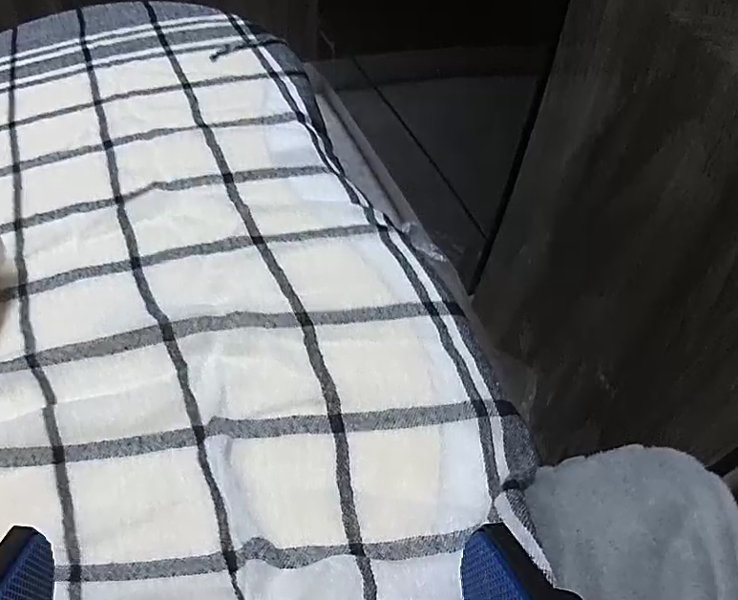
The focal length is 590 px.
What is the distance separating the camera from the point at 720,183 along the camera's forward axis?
1.131 feet

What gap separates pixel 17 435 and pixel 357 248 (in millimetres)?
179

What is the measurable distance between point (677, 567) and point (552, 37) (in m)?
0.45

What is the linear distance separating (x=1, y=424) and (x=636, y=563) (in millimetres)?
246

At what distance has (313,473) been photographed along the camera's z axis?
0.21m

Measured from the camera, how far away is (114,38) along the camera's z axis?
41.0 centimetres

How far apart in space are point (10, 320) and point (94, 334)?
1.91 inches

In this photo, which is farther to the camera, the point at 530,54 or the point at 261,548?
the point at 530,54

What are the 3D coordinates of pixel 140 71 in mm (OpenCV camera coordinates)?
(-156, -170, 379)

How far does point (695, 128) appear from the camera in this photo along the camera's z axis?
0.35m

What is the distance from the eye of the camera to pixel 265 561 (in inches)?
7.49

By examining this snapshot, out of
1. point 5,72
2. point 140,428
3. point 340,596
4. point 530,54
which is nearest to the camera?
point 340,596

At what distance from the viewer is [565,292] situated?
56.1 cm

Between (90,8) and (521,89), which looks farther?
(521,89)

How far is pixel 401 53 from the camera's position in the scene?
77.6 cm

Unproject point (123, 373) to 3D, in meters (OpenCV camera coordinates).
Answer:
(-0.103, 0.030, 0.231)

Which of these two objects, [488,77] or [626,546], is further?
[488,77]

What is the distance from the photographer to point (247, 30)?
426 mm

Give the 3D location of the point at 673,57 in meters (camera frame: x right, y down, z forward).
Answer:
(0.220, -0.173, 0.350)

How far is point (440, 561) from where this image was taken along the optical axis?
0.648 ft

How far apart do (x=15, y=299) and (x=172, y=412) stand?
107 millimetres

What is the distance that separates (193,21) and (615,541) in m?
0.46

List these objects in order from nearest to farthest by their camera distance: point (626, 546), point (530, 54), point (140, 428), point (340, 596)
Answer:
point (626, 546), point (340, 596), point (140, 428), point (530, 54)
